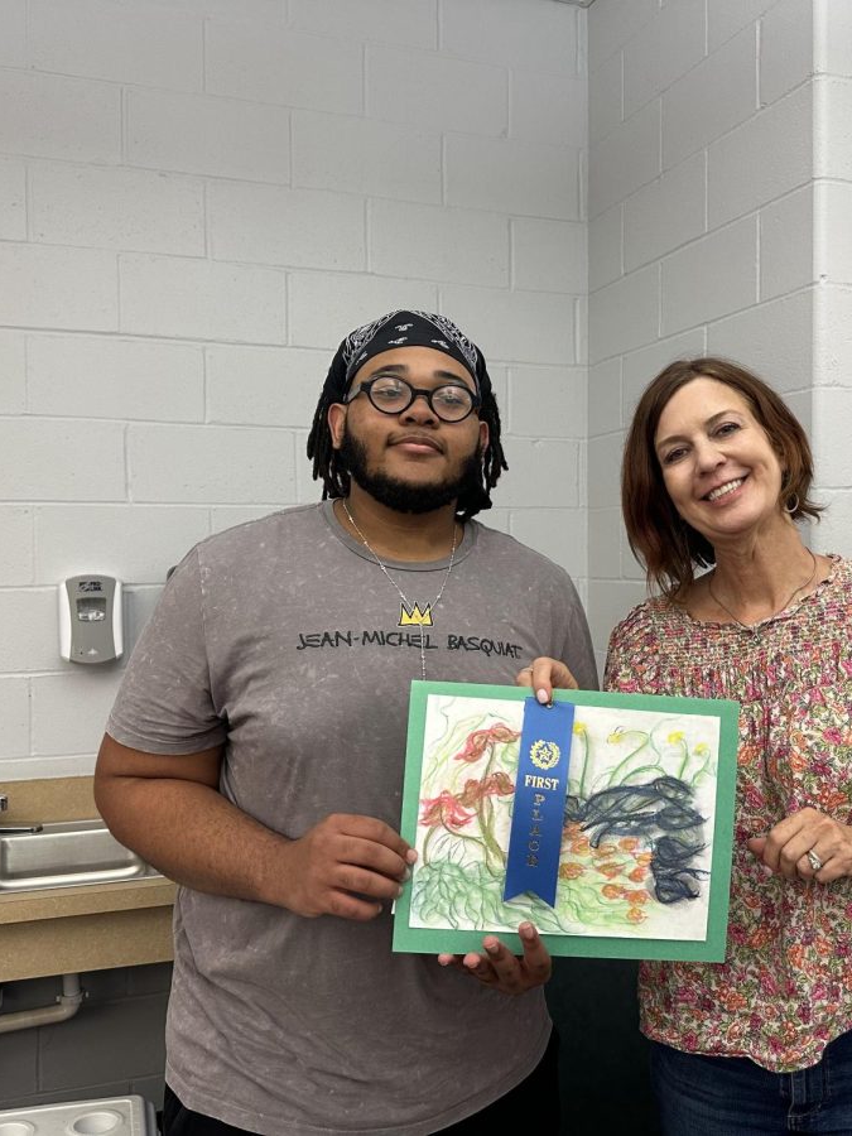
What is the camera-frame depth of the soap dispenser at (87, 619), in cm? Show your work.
Edges: (91, 573), (91, 666)
Actual size parallel to the image plane ~ 21.5 cm
Size in pixels = 666 - 573 = 93 px
Focal length ~ 1070 px
Distance from the camera = focal length * actual size / size in pixels = 1070 * 21.5 / 93 = 247.4 cm
